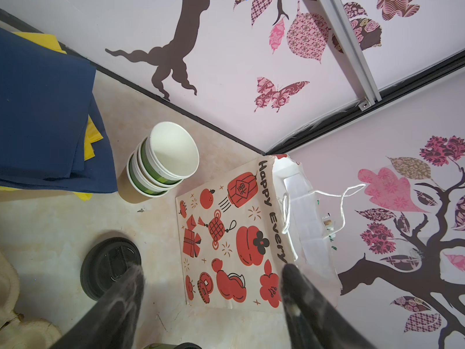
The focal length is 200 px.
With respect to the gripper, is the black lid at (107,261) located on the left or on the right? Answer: Easy: left.
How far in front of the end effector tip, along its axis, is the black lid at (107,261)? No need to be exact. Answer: Looks like 6in.
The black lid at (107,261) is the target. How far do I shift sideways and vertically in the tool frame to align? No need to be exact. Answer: The gripper should go 6in left and 7in down.
